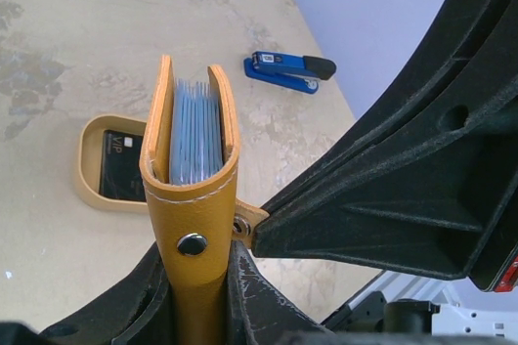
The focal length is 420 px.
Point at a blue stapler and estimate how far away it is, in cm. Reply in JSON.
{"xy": [290, 71], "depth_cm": 66.7}
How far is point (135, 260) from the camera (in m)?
0.470
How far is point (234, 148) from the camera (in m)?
0.096
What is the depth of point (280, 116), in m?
0.674
